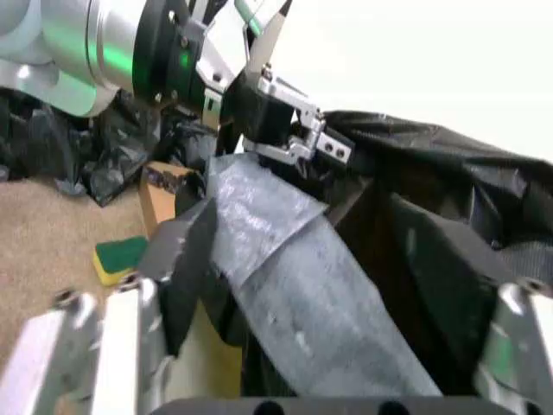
<question>Is the spot at pixel (402, 166) more distant from the camera than 40 cm?</question>
<answer>no</answer>
<question>What's the z-distance of the spot at pixel (58, 30) from the camera in cm? Leave out the unit.</question>
<answer>18</answer>
<question>Tell me which of the spot at pixel (373, 190) and the spot at pixel (456, 100) is more distant from the lens.</question>
<answer>spot at pixel (456, 100)</answer>
<question>Estimate the distance that separates the spot at pixel (148, 46) and the spot at pixel (402, 166). I need it in cm. Leave out the unit.</question>
<answer>19</answer>
